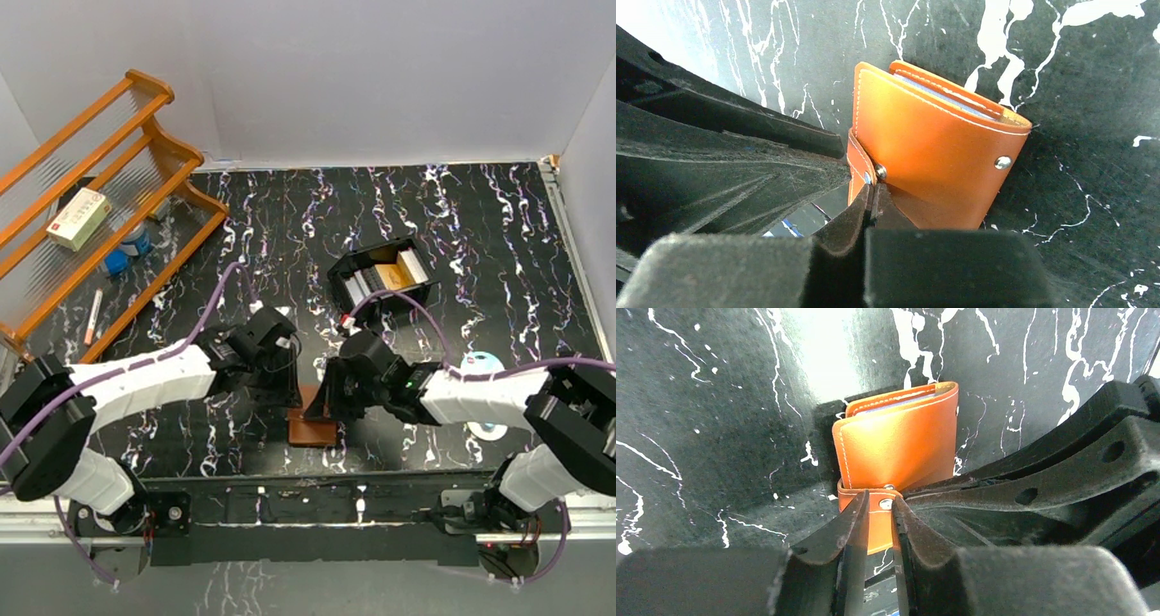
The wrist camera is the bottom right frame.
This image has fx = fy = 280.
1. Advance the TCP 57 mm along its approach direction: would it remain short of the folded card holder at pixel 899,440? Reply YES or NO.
NO
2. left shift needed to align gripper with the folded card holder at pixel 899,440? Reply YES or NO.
NO
